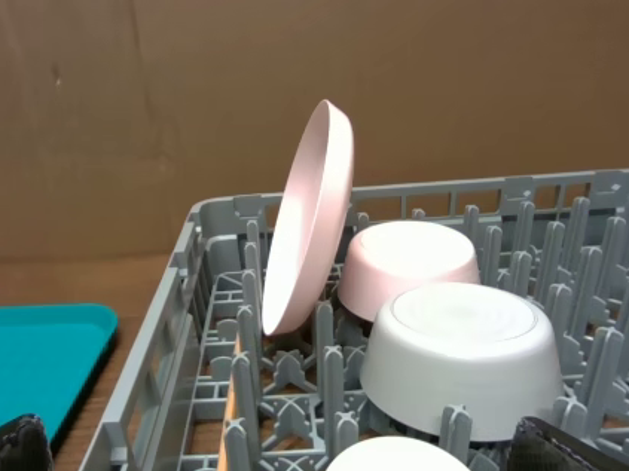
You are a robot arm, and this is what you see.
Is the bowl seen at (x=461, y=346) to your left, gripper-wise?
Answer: No
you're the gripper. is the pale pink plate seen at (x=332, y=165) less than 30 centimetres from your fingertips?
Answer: Yes
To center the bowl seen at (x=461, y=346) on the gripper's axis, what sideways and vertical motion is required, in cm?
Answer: Right: 9.5 centimetres / down: 7.0 centimetres
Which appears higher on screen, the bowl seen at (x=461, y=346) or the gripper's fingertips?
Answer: The bowl seen at (x=461, y=346)
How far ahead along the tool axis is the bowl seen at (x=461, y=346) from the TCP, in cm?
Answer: 13.7 centimetres
